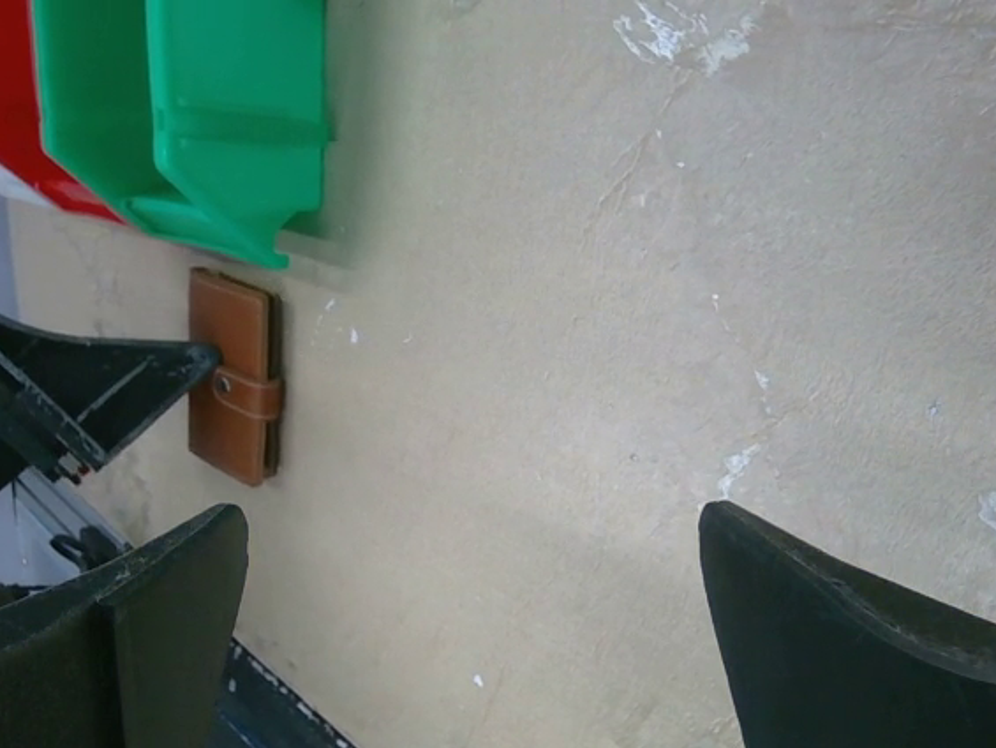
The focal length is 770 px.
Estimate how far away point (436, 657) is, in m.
0.357
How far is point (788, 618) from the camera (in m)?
0.107
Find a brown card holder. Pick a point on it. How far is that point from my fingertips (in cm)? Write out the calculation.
Where the fingertips would meet: at (471, 514), depth ≈ 15.0 cm
Brown card holder: at (233, 309), depth ≈ 39.1 cm
Forward = object depth - fingertip depth = 39.1 - 15.0 = 24.1 cm
Right of the fingertips ≈ -12.4 cm
Down from the fingertips ≈ -8.0 cm
Straight-line distance = √(forward² + right² + down²) = √(24.1² + (-12.4)² + (-8.0)²) = 28.3 cm
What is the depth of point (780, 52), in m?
0.202
